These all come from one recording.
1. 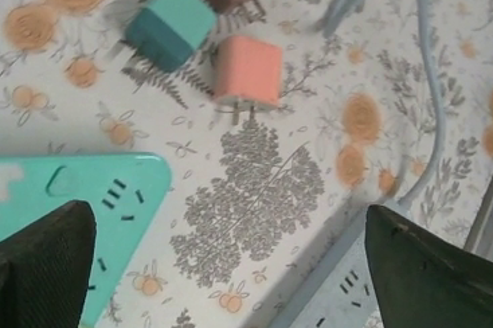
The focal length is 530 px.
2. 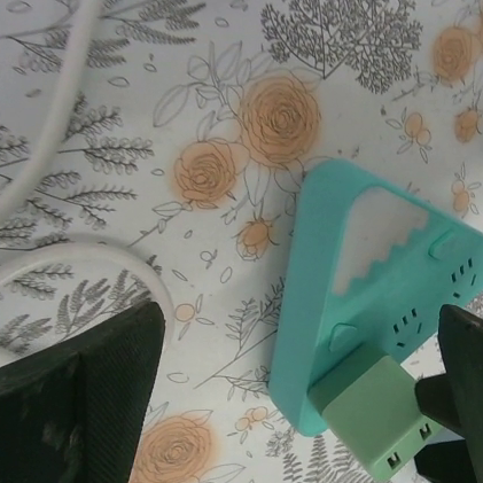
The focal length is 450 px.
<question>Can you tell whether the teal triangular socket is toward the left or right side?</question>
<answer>right</answer>
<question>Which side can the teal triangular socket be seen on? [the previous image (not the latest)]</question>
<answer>left</answer>
